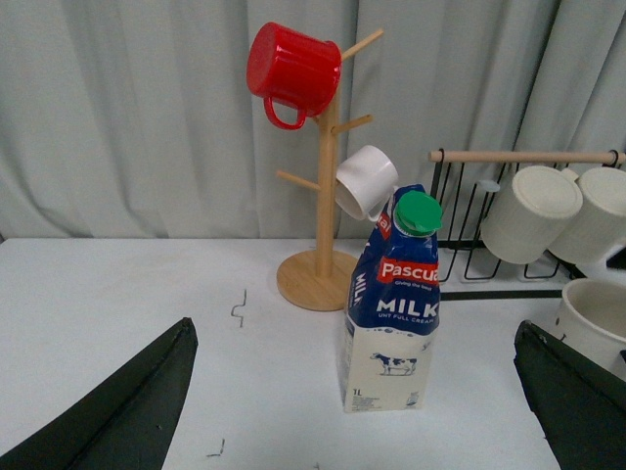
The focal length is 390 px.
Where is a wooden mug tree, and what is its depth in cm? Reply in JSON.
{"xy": [314, 278], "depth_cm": 52.2}
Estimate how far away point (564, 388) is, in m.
0.08
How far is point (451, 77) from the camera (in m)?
0.49
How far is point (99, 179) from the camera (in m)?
0.55
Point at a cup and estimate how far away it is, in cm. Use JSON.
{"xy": [294, 68], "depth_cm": 34.9}
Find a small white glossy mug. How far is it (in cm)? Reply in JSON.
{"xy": [535, 206], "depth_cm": 41.3}
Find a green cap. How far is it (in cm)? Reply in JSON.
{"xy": [418, 211], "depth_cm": 26.5}
